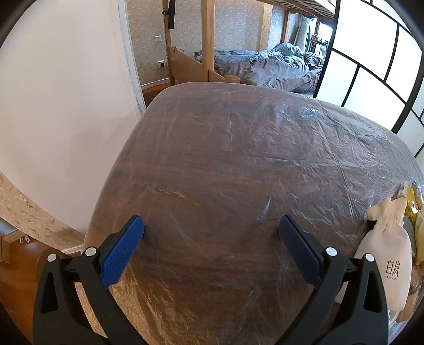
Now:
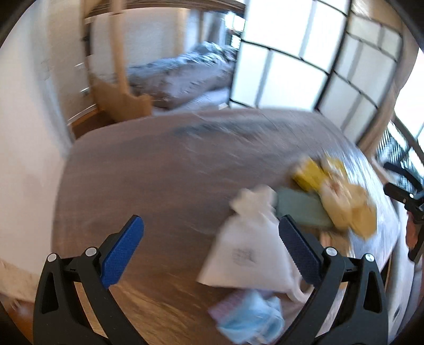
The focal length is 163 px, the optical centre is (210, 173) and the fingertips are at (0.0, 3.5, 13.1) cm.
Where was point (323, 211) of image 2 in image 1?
[414, 239]
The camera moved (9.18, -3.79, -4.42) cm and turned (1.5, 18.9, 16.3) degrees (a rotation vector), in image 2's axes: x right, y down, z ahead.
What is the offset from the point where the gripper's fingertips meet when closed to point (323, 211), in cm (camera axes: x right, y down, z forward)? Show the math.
Match in image 1: (414, 239)
Lens distortion: too large to triangulate
Depth by eye ≈ 18.6 cm
Right of the camera ≈ 16.0 cm
Down from the camera ≈ 5.3 cm
From the fingertips = (right, down, depth) − fingertips = (16.0, 5.3, 18.6) − (0.0, 3.5, 13.1) = (16.0, 1.8, 5.5) cm
Would the fingertips close on that exact spot? no
